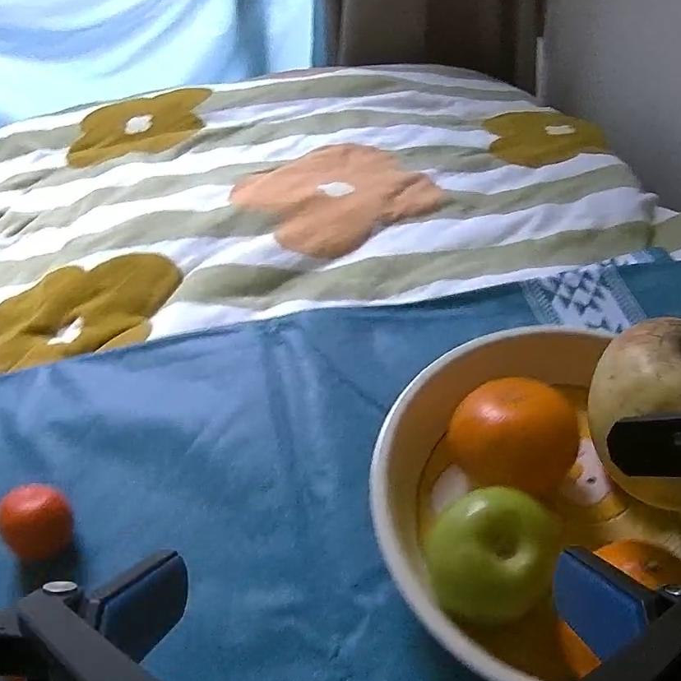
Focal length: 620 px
Operator: If the two objects switched spots, which would shift left in the camera's view, the green apple or the small tangerine located at x=34, y=520? Format: JSON
Robot: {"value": "the green apple"}
Operator: Putting the green apple into the spot the small tangerine located at x=34, y=520 currently occupies means moving it which way in the image, right or left? Format: JSON
Robot: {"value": "left"}
Operator: In a vertically flipped version of this photo, is the teal cloth located at x=217, y=440 on the left or right? Format: JSON
Robot: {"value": "left"}
